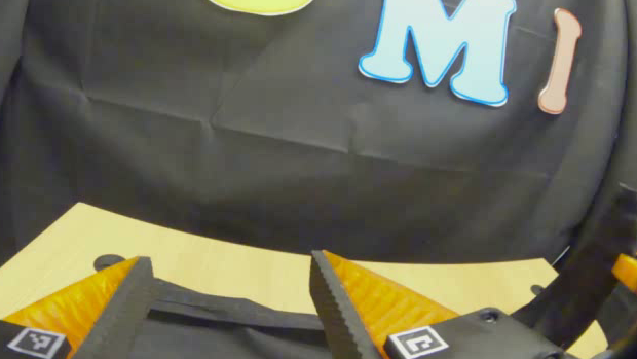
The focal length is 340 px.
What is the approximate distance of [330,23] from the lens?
0.657 meters

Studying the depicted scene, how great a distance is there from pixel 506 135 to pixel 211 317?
0.831m

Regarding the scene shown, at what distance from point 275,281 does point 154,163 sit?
1.582ft

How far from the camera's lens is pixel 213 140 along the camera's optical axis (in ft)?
2.503

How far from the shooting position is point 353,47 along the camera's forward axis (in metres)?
0.683

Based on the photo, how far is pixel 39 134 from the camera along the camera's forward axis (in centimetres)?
76.3

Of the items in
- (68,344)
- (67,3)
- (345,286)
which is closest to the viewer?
(68,344)

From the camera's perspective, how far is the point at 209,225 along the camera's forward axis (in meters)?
0.853

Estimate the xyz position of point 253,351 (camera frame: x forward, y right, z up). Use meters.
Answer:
(0.417, -0.072, -0.289)

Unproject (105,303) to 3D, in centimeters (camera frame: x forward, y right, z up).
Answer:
(9.1, -6.9, -5.5)

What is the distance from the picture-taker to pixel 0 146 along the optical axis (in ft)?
2.417

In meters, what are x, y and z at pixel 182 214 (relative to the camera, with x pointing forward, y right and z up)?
(0.841, -0.363, -0.119)

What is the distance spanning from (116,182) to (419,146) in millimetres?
830

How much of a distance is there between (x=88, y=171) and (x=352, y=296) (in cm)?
97.5

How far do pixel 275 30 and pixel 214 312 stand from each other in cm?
64.7

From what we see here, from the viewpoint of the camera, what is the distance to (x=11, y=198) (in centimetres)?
86.6

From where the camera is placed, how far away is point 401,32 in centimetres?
65.9

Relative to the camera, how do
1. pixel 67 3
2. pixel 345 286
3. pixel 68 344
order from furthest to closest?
pixel 67 3, pixel 345 286, pixel 68 344

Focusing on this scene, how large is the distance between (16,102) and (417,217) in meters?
1.312

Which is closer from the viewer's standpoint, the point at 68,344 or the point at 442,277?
the point at 68,344

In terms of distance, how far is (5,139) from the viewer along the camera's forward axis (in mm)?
746

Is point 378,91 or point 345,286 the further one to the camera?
point 378,91

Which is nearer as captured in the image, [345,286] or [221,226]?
[345,286]
